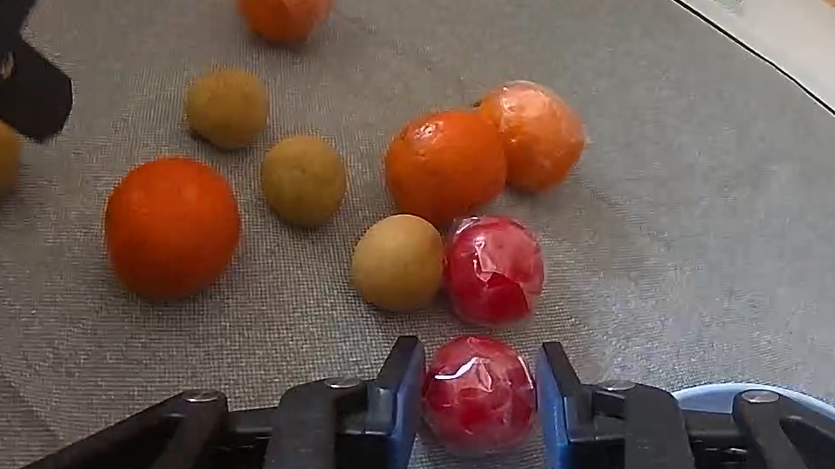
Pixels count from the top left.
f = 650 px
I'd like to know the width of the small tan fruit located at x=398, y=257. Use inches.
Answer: about 1.0 inches
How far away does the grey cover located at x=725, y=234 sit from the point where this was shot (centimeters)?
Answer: about 26.5 centimeters
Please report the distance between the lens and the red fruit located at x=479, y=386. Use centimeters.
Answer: about 13.8 centimeters
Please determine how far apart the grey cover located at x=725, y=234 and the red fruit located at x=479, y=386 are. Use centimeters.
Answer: about 16.7 centimeters
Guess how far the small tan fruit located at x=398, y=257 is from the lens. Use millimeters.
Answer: about 177 millimeters
